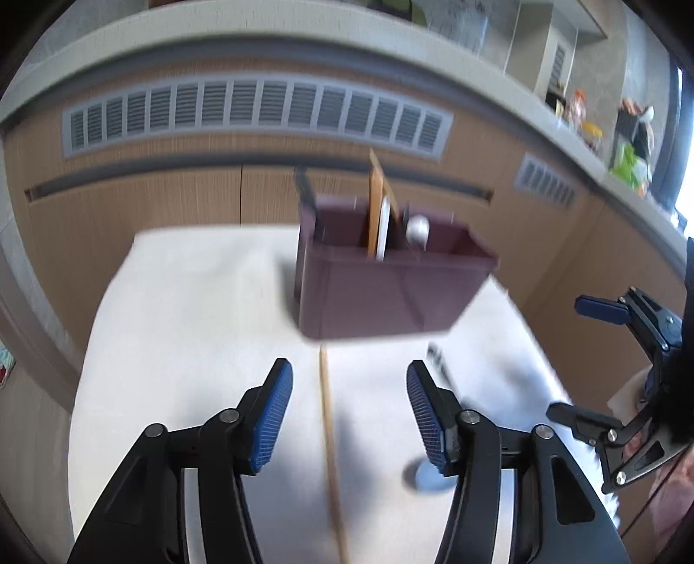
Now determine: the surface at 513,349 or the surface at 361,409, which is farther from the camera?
surface at 513,349
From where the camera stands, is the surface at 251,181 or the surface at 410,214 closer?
surface at 410,214
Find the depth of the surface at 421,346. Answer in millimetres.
268
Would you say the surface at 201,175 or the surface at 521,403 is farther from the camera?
surface at 201,175
